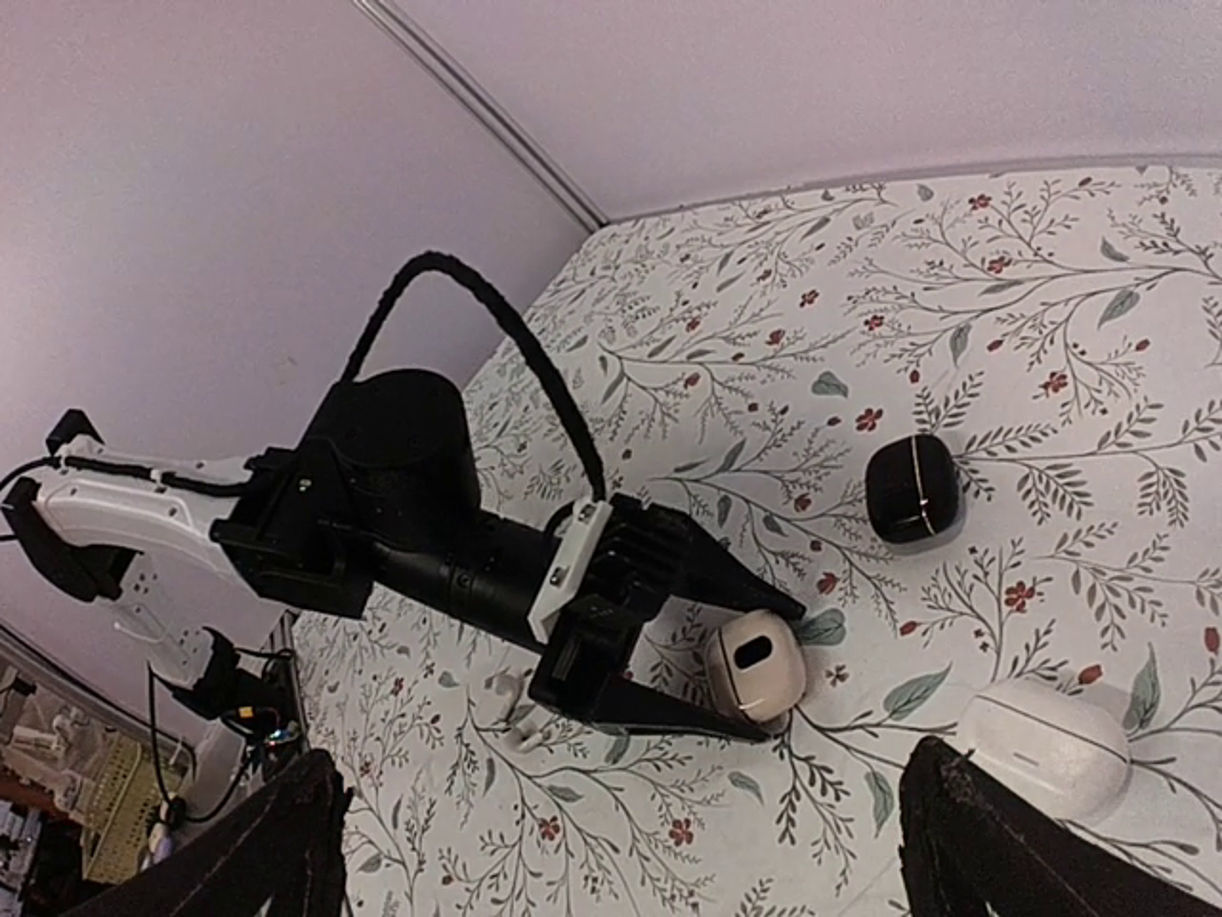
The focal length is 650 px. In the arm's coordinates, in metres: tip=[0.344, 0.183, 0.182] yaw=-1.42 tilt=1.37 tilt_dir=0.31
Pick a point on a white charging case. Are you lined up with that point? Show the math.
White charging case: pixel (1045, 744)
Going straight down, the gripper lands at: (927, 885)
Error right in the image ≈ 0.058 m
Error up in the image ≈ 0.028 m
Image right, in the arm's axes = (cos(yaw), sin(yaw)) = (cos(-1.42), sin(-1.42)) = (0.150, -0.989)
Image up, in the arm's axes = (-sin(yaw), cos(yaw)) = (0.989, 0.150)
Move = error right * image right + error up * image up = 0.058 * (0.150, -0.989) + 0.028 * (0.989, 0.150) = (0.036, -0.053) m
Target = tip + move = (0.344, 0.183) + (0.036, -0.053) = (0.380, 0.130) m
Length of the move = sqrt(0.036^2 + (-0.053)^2) = 0.064 m
Lined up (within 0.02 m)? 0.064 >= 0.02, so no
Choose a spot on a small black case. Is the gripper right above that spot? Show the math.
Small black case: pixel (909, 472)
Going straight down, the gripper lands at: (927, 885)
Error right in the image ≈ 0.053 m (measured parallel to the ground, though from here the point appears left of the landing spot)
Error up in the image ≈ 0.166 m
Image right, in the arm's axes = (cos(yaw), sin(yaw)) = (cos(-1.42), sin(-1.42)) = (0.150, -0.989)
Image up, in the arm's axes = (-sin(yaw), cos(yaw)) = (0.989, 0.150)
Move = error right * image right + error up * image up = 0.053 * (0.150, -0.989) + 0.166 * (0.989, 0.150) = (0.172, -0.028) m
Target = tip + move = (0.344, 0.183) + (0.172, -0.028) = (0.516, 0.155) m
Length of the move = sqrt(0.172^2 + (-0.028)^2) = 0.174 m
Lined up (within 0.02 m)? 0.174 >= 0.02, so no
